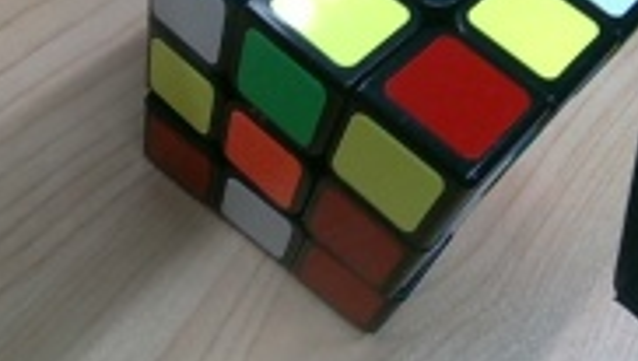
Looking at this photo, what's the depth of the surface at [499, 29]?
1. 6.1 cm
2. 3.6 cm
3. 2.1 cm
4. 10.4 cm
4. 10.4 cm
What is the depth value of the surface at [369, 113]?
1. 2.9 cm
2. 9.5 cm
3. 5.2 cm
2. 9.5 cm
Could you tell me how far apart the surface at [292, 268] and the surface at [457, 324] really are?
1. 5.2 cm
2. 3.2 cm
2. 3.2 cm
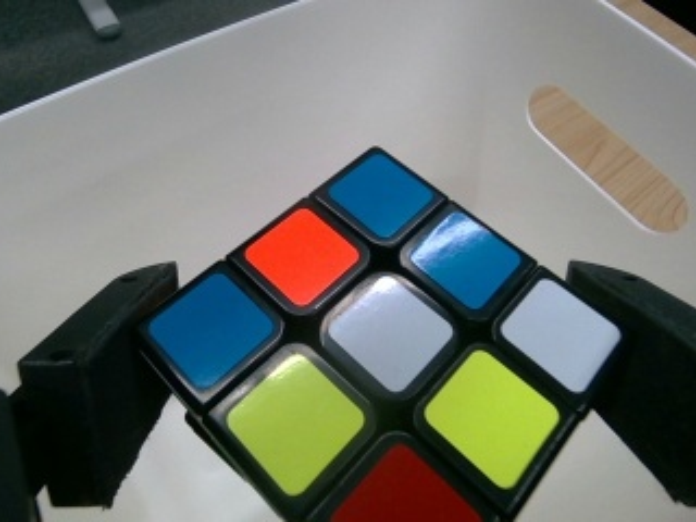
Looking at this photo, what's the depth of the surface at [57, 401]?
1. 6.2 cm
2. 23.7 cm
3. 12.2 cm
1. 6.2 cm
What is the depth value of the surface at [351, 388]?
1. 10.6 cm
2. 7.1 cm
2. 7.1 cm
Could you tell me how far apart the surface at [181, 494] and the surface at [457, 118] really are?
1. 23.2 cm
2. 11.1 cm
1. 23.2 cm
